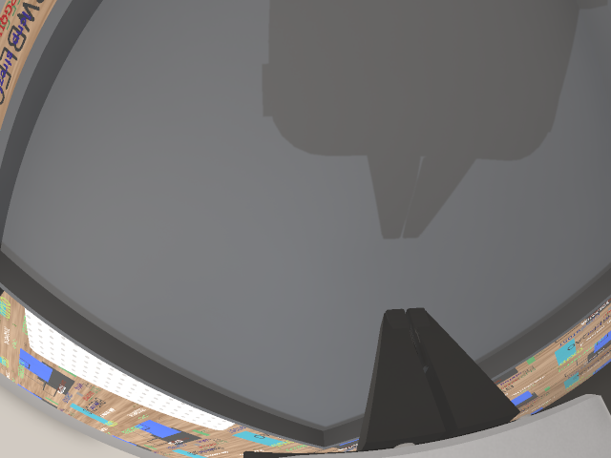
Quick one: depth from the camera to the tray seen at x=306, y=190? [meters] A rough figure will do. Around 0.11 meters
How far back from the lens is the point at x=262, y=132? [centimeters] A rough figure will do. Around 10 centimeters
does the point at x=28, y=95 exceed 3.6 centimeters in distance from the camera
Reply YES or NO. YES
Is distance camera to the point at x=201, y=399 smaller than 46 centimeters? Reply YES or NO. YES
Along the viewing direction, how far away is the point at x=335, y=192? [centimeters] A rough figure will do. Around 12 centimeters
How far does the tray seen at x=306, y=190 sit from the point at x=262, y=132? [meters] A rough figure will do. Around 0.03 meters
